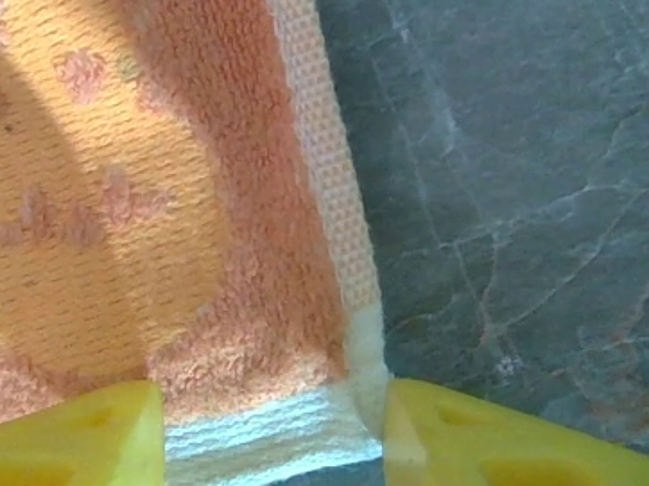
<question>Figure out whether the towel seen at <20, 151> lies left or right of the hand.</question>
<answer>Left</answer>
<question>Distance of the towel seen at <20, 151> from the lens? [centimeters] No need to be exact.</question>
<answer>About 10 cm</answer>
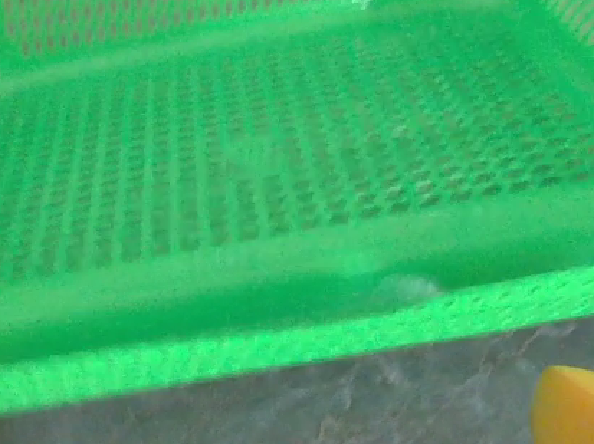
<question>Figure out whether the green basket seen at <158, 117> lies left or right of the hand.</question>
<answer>Left</answer>
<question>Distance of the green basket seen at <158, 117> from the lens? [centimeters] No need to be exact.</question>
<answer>About 28 cm</answer>
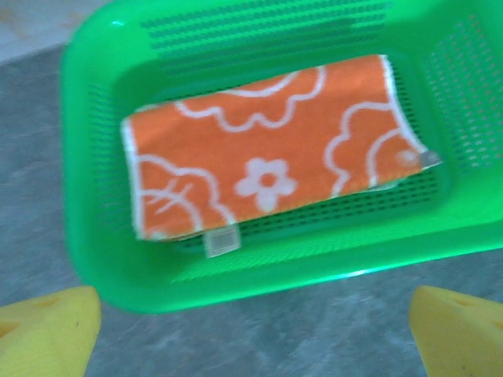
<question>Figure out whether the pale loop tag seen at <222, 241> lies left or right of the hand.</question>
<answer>Left</answer>
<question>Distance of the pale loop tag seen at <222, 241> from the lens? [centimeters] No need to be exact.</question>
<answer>About 27 cm</answer>
